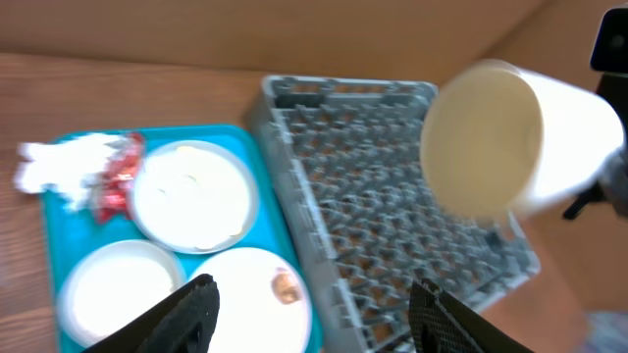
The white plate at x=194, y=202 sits 49.1 centimeters from the camera.
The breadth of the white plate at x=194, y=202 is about 18.3 centimeters.
